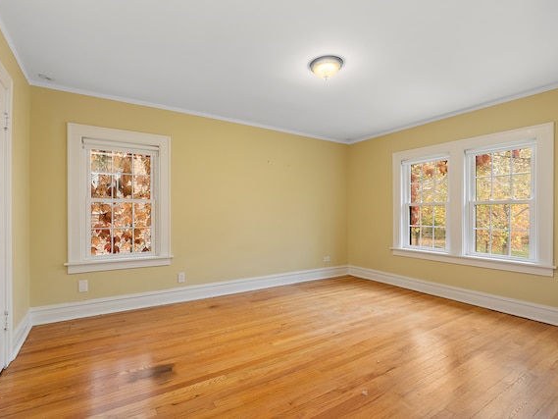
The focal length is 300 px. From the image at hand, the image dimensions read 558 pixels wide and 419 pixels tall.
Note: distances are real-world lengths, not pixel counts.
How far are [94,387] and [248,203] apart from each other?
294 cm

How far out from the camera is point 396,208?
4.87 metres

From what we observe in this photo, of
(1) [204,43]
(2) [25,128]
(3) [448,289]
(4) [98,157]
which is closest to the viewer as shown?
(1) [204,43]

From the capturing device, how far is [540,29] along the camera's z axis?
2294 mm

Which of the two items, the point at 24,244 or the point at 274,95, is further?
the point at 274,95

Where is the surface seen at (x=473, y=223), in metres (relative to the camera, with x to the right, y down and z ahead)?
(2.58, 0.18, 4.05)

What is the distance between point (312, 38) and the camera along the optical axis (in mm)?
2364

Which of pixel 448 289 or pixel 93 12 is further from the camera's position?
pixel 448 289

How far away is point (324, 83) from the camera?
3.20 meters

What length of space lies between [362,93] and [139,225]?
3.14 m

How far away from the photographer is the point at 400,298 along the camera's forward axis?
13.5 feet

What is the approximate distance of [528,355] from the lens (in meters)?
2.54

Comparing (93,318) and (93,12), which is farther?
(93,318)

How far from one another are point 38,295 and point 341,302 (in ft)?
11.5

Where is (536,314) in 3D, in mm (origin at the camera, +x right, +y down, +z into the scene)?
(2841, 1159, 3385)

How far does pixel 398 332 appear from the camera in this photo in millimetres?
2993

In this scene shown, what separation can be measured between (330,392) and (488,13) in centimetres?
280

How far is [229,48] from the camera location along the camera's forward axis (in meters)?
2.48

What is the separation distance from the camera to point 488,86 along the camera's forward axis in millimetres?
3298

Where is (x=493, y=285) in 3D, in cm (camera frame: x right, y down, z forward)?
(263, 93, 375)

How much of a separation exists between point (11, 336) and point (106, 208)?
5.15ft

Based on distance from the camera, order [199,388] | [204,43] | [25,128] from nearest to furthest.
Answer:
1. [199,388]
2. [204,43]
3. [25,128]

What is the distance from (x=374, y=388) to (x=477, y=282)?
266 cm
